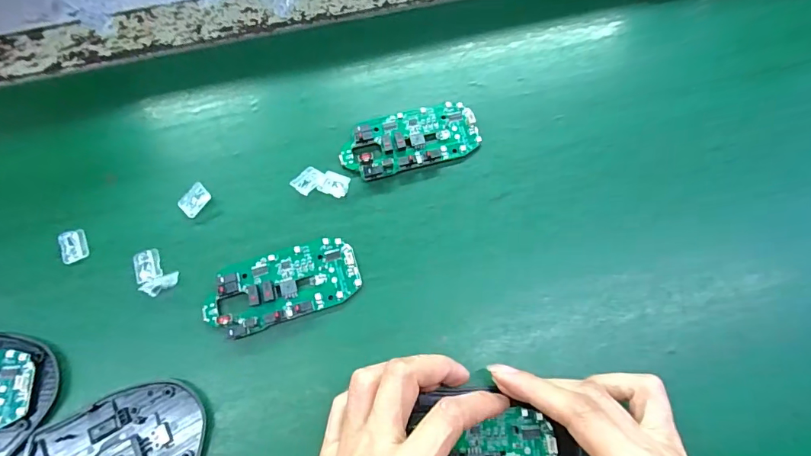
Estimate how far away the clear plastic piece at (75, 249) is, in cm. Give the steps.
Edges: (70, 230), (77, 262)
Physical size ~ 2.2 cm
Size in the image = sqrt((77 - 70)**2 + (262 - 230)**2) = 33 px
Focal length ~ 440 px
Distance = focal length * physical size / size in the image = 440 * 2.2 / 33 = 29.3 cm
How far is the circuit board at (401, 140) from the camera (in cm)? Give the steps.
Edges: (339, 158), (476, 124)
Physical size ~ 10.0 cm
Size in the image = sqrt((476 - 339)**2 + (158 - 124)**2) = 141 px
Distance = focal length * physical size / size in the image = 440 * 10.0 / 141 = 31.2 cm
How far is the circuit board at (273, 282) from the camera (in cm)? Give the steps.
Edges: (201, 313), (357, 262)
Physical size ~ 10.4 cm
Size in the image = sqrt((357 - 201)**2 + (313 - 262)**2) = 164 px
Distance = focal length * physical size / size in the image = 440 * 10.4 / 164 = 27.9 cm
